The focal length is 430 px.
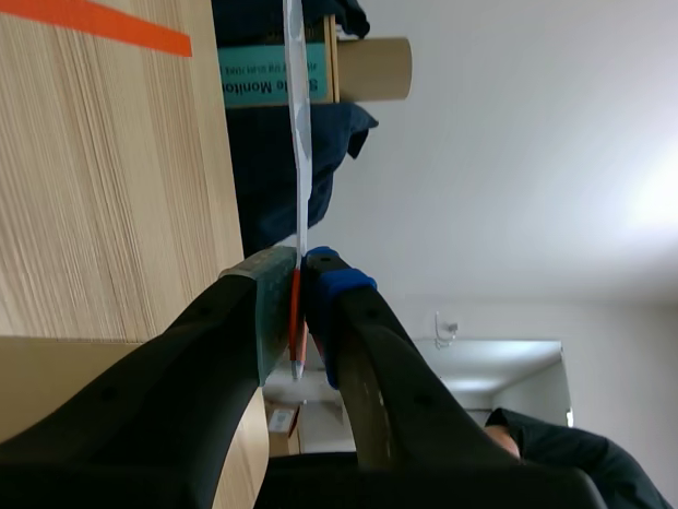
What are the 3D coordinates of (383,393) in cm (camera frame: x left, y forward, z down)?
(-0.7, 6.7, 2.2)

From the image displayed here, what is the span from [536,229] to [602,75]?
72.2 centimetres

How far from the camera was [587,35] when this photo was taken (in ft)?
3.056

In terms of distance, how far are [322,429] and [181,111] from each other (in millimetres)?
2153

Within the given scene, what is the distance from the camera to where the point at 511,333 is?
231.8 centimetres

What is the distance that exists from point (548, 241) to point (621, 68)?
0.841 meters

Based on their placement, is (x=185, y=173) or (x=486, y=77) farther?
(x=486, y=77)

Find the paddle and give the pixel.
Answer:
(299, 125)

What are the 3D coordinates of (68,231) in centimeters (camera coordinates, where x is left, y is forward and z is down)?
(15.4, 24.2, -1.3)

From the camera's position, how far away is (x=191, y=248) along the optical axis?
0.383 metres

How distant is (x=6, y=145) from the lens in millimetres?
204

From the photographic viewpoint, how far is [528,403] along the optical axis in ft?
8.274

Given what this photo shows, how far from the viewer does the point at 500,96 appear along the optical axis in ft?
3.610

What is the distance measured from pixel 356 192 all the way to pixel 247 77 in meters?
1.055

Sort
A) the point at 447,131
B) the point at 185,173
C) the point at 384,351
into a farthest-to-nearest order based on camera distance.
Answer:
the point at 447,131 → the point at 185,173 → the point at 384,351

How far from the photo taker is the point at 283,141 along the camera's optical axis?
0.505 metres

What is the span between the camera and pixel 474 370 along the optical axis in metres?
2.632

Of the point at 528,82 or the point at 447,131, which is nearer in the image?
the point at 528,82
